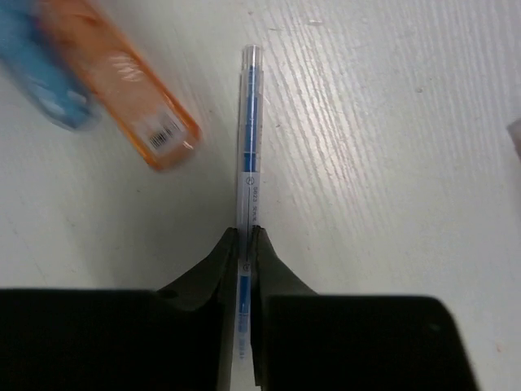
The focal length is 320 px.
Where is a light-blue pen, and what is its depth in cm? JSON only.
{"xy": [250, 116], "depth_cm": 14.1}
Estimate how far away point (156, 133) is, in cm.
13.4
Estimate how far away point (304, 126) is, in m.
0.144
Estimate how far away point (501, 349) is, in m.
0.168
